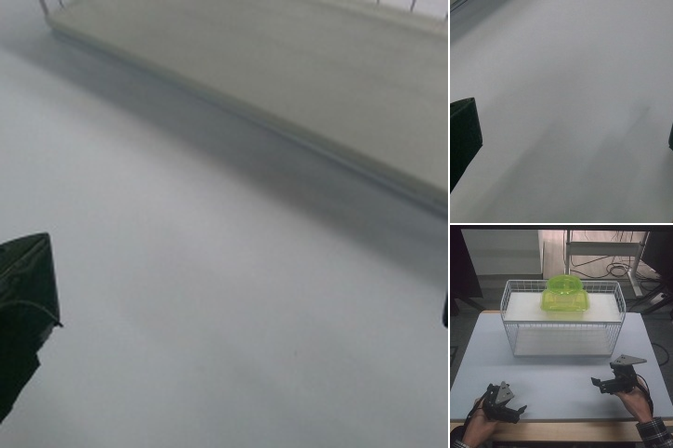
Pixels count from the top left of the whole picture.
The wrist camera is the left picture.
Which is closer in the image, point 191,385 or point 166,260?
point 191,385

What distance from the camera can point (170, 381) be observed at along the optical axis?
0.569ft

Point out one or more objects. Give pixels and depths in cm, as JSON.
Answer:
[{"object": "pale board", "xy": [377, 101], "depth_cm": 24.5}]

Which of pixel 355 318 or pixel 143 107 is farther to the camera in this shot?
pixel 143 107

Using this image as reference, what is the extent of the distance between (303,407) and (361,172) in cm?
13.0

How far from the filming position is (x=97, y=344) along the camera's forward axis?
0.608 ft

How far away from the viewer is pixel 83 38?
12.74 inches

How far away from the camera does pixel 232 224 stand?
0.218 meters

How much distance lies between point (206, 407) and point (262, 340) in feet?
0.121

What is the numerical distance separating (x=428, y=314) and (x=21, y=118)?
0.283 metres

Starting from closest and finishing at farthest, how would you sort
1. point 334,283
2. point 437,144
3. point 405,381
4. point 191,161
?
point 405,381
point 334,283
point 437,144
point 191,161

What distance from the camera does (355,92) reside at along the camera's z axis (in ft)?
0.823

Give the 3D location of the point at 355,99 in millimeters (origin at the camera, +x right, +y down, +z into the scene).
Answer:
(80, -75, 247)

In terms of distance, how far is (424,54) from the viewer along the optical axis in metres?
0.268

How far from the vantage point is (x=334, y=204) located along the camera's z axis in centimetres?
22.0

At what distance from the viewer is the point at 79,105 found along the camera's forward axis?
0.948 ft

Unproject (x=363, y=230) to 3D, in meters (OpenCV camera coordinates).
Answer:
(0.071, 0.003, 0.210)

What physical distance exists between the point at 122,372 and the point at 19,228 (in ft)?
0.357
